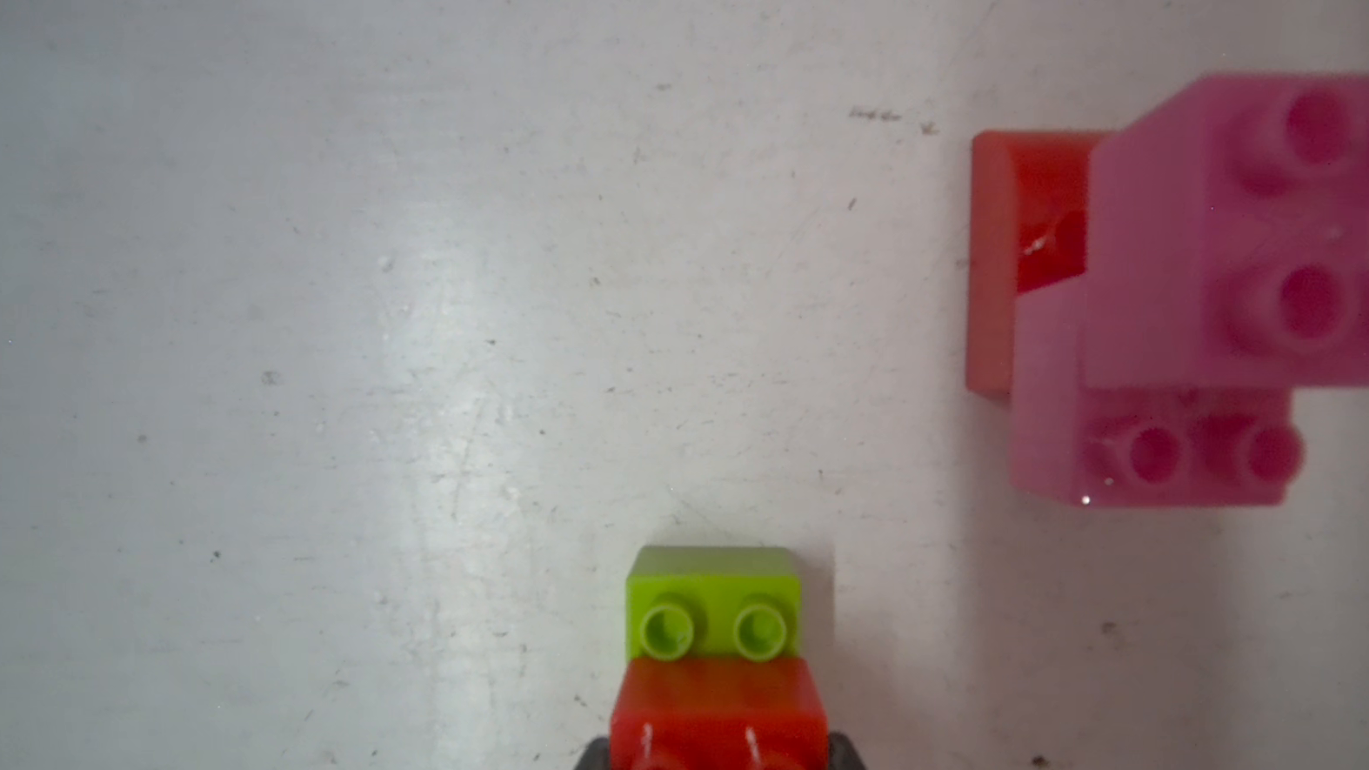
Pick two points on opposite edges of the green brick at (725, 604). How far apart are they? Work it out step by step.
Actual size ≈ 3.1 cm
Edge pixels: (625, 603), (800, 605)
Size in pixels = √((800 − 625)² + (605 − 603)²) = 175 px
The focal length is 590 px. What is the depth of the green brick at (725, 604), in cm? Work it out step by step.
Depth = focal length × actual size ÷ size in pixels = 590 × 3.1 ÷ 175 = 10.5 cm
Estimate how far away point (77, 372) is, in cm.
11.9
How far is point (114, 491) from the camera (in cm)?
12.1
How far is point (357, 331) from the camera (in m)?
0.119
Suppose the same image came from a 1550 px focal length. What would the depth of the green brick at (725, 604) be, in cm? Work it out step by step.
Depth = focal length × actual size ÷ size in pixels = 1550 × 3.1 ÷ 175 = 27.5 cm
